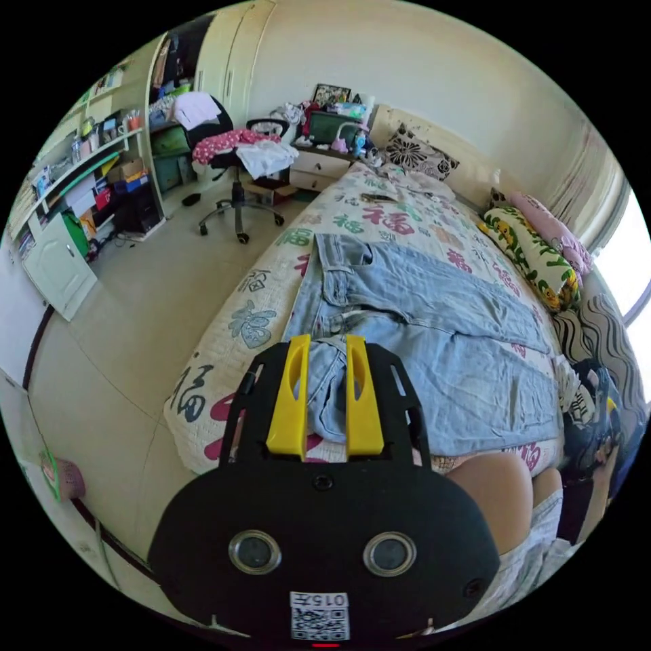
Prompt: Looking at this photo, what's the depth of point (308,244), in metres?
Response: Roughly 0.479 metres

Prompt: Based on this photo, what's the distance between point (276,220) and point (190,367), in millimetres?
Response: Roughly 1384 millimetres

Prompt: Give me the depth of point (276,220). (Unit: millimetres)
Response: Roughly 1297 millimetres

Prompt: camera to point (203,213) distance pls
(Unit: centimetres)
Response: Roughly 129.1 centimetres

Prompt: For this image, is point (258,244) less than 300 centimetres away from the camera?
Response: Yep

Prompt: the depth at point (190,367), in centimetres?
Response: Roughly 27.3 centimetres

